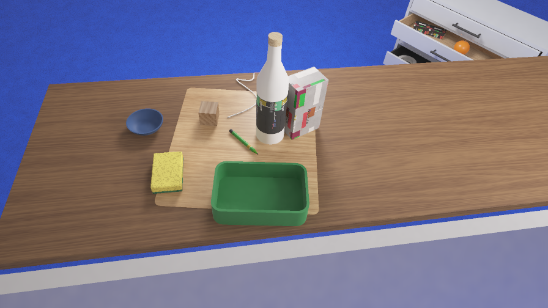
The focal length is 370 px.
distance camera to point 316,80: 896 mm
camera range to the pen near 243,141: 972 mm
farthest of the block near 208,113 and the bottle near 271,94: the block
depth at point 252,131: 1010 mm
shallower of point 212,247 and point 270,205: point 270,205
